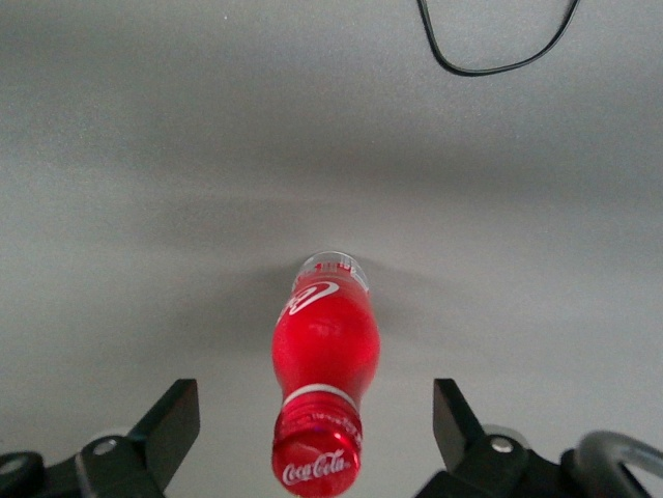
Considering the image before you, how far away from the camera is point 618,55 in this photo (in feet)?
0.88

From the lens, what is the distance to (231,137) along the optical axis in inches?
10.79

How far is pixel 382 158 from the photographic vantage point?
278mm

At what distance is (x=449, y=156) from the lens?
0.28 m

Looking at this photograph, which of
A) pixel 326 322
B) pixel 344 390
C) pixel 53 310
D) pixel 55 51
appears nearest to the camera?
pixel 344 390

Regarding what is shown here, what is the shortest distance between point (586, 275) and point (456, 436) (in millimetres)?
245

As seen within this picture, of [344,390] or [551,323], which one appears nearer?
[344,390]

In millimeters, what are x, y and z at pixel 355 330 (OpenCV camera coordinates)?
(8, 34, 169)

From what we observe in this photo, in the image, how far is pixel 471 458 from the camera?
91mm

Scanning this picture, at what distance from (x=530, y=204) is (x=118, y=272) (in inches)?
11.95

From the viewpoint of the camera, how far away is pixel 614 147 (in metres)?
0.28

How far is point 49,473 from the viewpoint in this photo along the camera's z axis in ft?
0.31

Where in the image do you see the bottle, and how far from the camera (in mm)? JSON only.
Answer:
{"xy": [323, 342], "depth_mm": 158}

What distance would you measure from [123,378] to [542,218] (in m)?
0.34

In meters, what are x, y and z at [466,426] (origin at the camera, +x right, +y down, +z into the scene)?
(0.035, 0.047, 0.105)

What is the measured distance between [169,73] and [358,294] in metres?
0.20

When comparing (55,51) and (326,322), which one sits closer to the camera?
(326,322)

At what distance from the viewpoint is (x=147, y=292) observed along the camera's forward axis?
29.4cm
